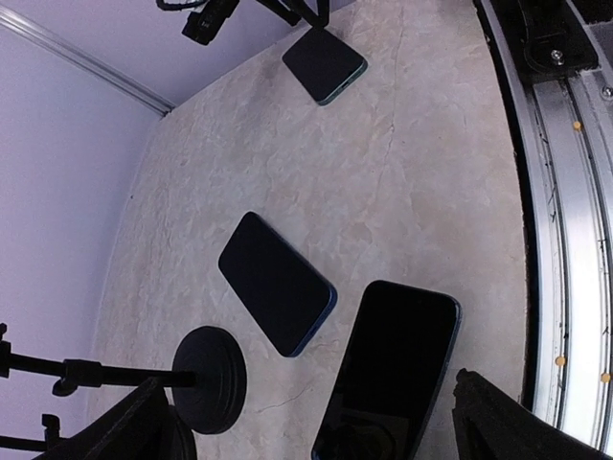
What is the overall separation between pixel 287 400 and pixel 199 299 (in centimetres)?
17.1

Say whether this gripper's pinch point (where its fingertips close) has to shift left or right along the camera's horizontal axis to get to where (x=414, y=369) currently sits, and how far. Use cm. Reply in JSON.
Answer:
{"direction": "right", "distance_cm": 6.5}

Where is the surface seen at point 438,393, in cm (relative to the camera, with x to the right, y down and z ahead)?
(7.9, 9.8, 17.8)

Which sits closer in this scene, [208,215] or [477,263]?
[477,263]

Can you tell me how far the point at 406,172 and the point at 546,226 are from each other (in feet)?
0.375

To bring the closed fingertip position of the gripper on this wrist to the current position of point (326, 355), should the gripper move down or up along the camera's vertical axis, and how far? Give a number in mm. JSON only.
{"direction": "down", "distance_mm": 43}

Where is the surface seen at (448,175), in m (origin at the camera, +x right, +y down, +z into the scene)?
(0.102, -0.039, 0.228)

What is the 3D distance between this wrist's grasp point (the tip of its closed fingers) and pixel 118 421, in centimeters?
5.6

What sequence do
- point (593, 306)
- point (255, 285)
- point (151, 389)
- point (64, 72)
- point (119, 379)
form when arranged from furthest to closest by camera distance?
point (64, 72), point (255, 285), point (119, 379), point (593, 306), point (151, 389)

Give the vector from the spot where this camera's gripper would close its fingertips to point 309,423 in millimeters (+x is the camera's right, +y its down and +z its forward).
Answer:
(0, 96, 135)

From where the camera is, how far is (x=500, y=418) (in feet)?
0.215

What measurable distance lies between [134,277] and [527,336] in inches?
21.51

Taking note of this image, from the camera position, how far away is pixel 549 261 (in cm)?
16.5

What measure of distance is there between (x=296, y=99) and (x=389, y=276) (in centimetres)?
25.0

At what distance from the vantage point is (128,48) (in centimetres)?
58.7

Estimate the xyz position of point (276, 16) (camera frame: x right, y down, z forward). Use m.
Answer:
(-0.055, -0.375, 0.512)

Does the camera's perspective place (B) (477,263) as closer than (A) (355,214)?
Yes

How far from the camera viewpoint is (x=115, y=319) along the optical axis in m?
0.520

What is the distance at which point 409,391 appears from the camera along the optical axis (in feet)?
0.613

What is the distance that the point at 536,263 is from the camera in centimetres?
17.4

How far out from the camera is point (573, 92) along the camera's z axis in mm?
176

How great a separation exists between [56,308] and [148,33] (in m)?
0.587

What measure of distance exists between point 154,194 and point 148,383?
547 millimetres

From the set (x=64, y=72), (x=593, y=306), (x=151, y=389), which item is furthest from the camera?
(x=64, y=72)

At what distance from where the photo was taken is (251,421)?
26.4 cm

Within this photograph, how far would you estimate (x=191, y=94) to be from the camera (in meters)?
0.739
